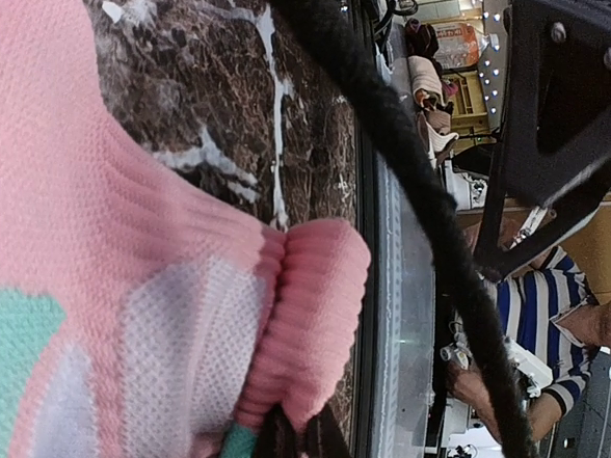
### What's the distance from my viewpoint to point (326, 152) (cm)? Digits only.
17.6

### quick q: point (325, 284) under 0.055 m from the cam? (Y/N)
N

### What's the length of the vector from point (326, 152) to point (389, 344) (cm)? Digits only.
17.0

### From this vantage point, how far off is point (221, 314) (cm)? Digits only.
7.6

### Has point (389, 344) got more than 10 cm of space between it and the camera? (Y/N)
Y

